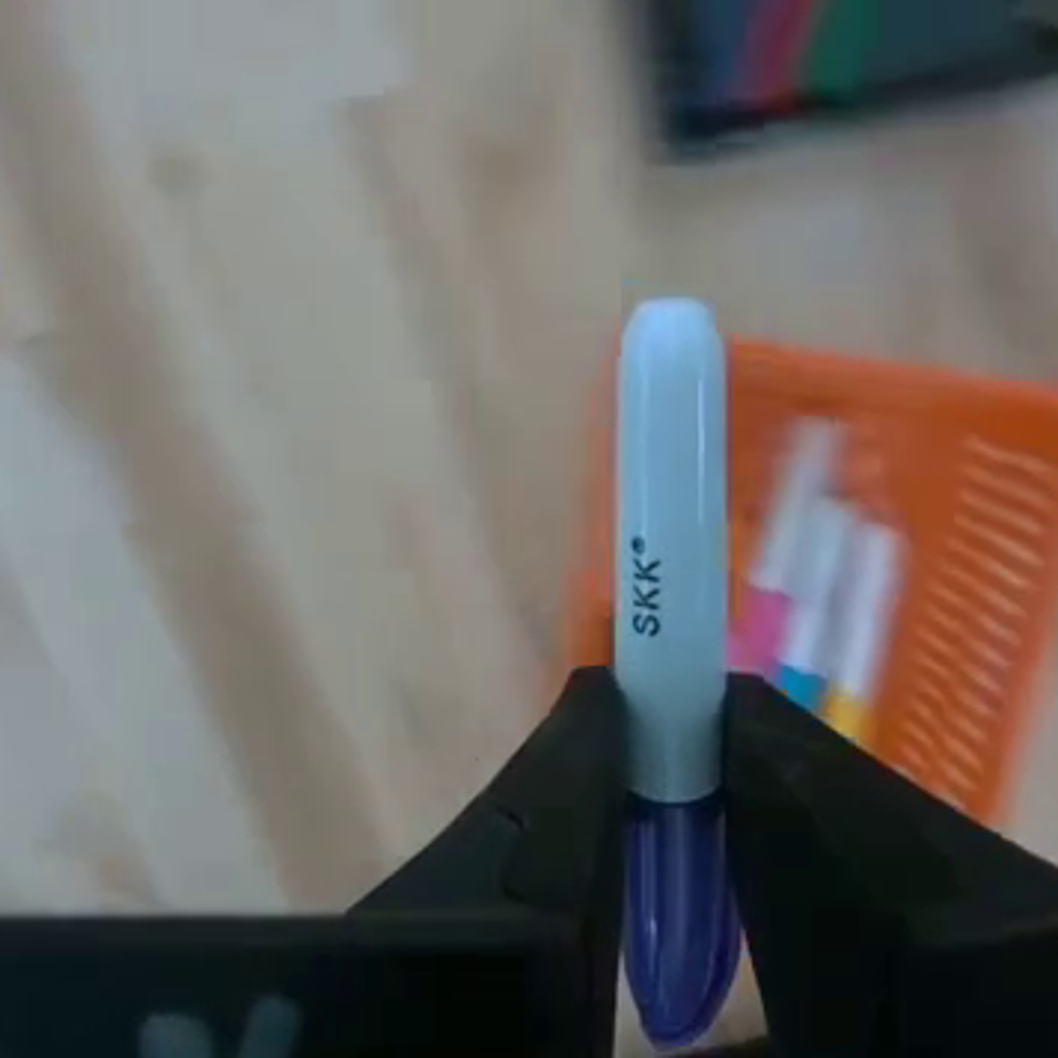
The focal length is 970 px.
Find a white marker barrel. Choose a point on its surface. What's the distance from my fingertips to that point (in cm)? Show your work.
Where the fingertips would meet: pixel (670, 703), depth ≈ 10.9 cm
White marker barrel: pixel (670, 459), depth ≈ 9.1 cm
Forward = object depth − fingertip depth = 9.1 − 10.9 = -1.8 cm
Right of the fingertips ≈ -0.2 cm
Down from the fingertips ≈ -2.6 cm
Straight-line distance = √(forward² + right² + down²) = √((-1.8)² + (-0.2)² + (-2.6)²) = 3.2 cm
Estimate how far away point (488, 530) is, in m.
0.293
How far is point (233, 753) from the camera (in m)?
0.318
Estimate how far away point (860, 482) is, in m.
0.276
